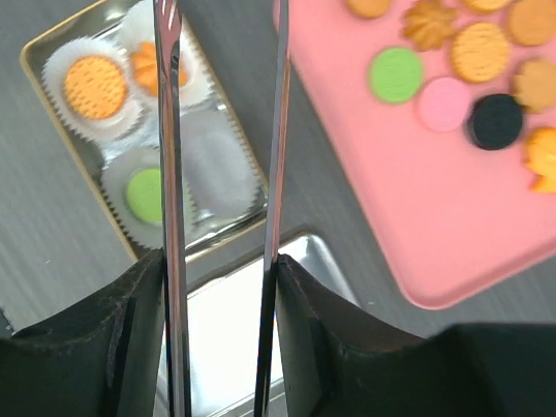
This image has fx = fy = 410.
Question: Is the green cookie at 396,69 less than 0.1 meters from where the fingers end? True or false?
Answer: False.

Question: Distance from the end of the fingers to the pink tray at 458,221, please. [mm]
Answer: 288 millimeters.

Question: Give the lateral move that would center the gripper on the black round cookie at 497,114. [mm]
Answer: 222 millimeters right.

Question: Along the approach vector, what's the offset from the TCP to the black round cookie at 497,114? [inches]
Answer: 7.5 inches.

